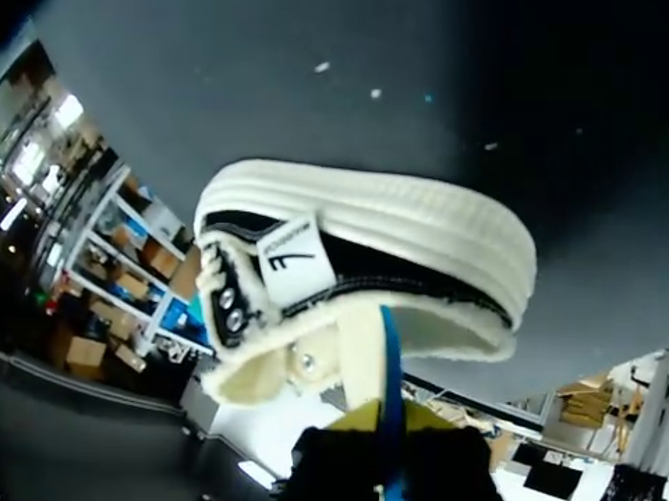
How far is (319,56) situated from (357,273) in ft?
0.28

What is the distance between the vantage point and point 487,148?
0.08m

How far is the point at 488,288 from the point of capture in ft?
0.30

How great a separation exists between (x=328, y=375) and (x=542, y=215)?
150mm

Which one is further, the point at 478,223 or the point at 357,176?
the point at 357,176

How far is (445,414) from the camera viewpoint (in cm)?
135.4

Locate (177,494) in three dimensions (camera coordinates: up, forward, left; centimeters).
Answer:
(-336.5, 270.1, 258.1)

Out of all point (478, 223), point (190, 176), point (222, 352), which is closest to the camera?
point (478, 223)

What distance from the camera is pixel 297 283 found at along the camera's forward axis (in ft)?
0.41

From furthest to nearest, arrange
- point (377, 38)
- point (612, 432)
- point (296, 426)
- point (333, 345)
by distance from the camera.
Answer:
point (296, 426) > point (612, 432) > point (333, 345) > point (377, 38)

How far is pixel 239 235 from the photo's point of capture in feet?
0.55

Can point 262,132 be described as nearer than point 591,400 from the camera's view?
Yes

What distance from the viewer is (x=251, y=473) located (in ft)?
10.65

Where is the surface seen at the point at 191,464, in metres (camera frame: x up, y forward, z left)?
(-3.229, 3.354, 2.516)

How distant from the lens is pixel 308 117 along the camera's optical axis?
4.72 inches

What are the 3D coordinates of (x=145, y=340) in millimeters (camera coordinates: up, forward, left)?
(-871, 2618, 2128)

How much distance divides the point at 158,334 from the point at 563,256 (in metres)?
3.77

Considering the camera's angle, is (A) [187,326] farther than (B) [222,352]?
Yes

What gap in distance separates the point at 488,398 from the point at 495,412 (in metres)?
0.84

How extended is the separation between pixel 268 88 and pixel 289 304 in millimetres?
97

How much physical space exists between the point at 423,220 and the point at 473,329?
0.04 metres

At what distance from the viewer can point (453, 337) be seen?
12.5cm

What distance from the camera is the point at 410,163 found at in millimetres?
112
